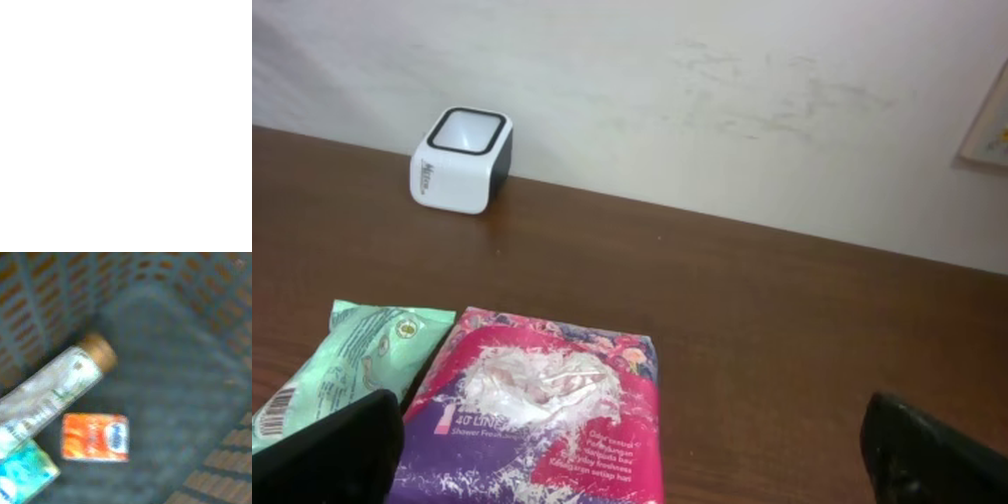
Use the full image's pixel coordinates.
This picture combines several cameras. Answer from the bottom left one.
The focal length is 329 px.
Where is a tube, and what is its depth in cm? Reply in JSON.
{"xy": [32, 394], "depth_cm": 36.8}
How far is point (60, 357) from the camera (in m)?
0.378
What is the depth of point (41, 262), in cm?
25.6
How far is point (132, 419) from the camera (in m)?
0.417
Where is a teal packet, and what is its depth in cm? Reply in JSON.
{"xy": [22, 472], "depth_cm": 36.4}
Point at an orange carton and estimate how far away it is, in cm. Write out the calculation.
Location: (95, 437)
Endpoints: (62, 437), (128, 437)
Size in pixels = 128 - 62 = 66 px
Actual size ≈ 8.1 cm
Distance from the camera = focal length × actual size / size in pixels = 329 × 8.1 / 66 = 40.4 cm
